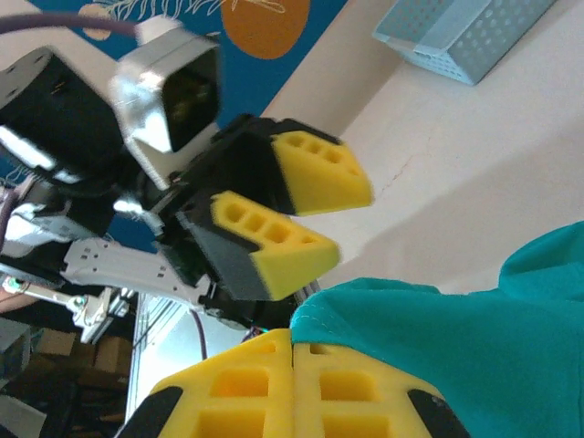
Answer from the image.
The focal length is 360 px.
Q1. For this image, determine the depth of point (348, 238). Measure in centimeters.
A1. It's about 55.0 centimeters away.

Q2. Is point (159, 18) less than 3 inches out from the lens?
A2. No.

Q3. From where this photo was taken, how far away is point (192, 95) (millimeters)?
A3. The camera is 166 millimeters from point (192, 95).

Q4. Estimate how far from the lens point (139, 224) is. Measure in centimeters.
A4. It's about 74.3 centimeters away.

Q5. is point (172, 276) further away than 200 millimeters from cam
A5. Yes.

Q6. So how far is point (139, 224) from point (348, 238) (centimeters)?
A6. Estimated: 44.7 centimeters.

